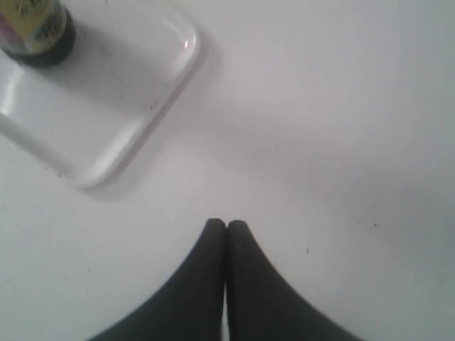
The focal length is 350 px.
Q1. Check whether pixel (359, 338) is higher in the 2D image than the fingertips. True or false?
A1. False.

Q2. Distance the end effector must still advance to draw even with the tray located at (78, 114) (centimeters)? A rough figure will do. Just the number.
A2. 23

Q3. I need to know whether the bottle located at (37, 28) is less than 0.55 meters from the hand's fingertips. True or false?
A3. True.

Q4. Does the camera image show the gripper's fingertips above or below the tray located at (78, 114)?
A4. Below.

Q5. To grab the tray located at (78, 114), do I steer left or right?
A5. left

